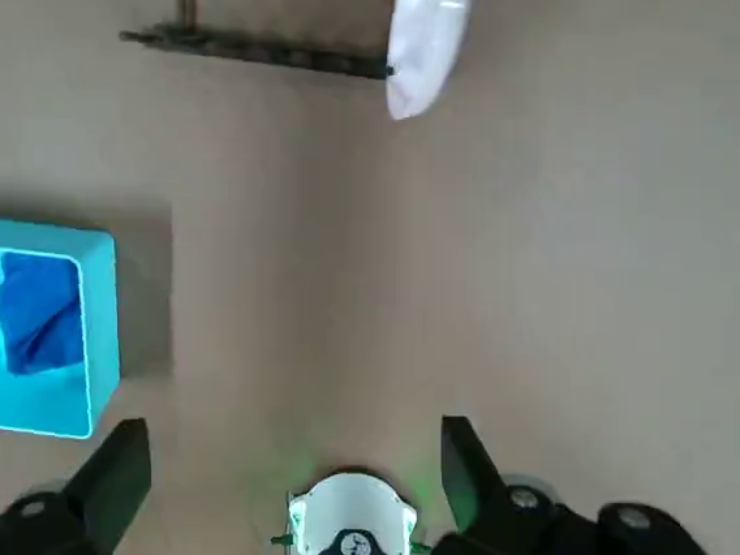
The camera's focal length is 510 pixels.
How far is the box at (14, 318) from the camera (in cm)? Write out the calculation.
Actual span ~ 25.0 cm
Endpoints: (14, 222), (14, 429)
Span in pixels = 429 - 222 = 207 px
Depth = focal length * actual span / span in pixels = 510 * 25.0 / 207 = 61.6 cm
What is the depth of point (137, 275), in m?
0.636
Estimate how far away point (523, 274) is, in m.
0.612
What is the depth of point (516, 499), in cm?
9.5
